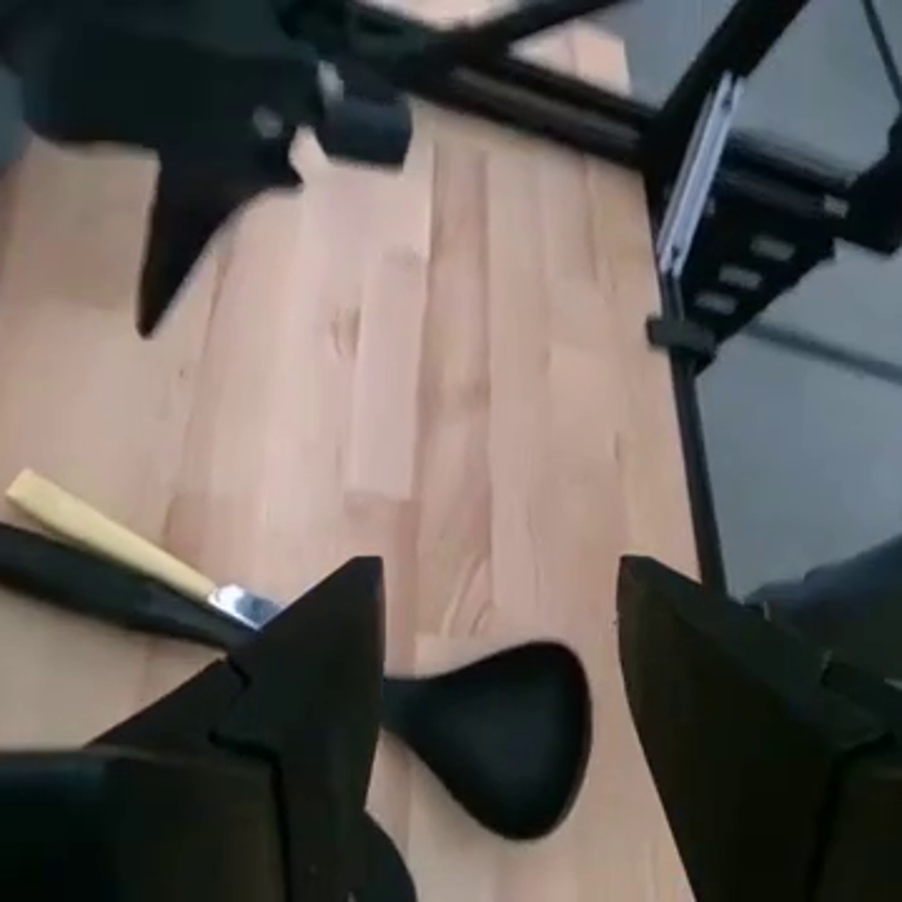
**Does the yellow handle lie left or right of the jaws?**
Left

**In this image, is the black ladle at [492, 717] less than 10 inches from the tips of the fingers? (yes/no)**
No

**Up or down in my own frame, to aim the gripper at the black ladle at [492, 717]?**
Down

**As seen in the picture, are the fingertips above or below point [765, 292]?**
Below

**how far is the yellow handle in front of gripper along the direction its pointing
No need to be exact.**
11 inches

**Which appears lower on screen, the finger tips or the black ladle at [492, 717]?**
The black ladle at [492, 717]

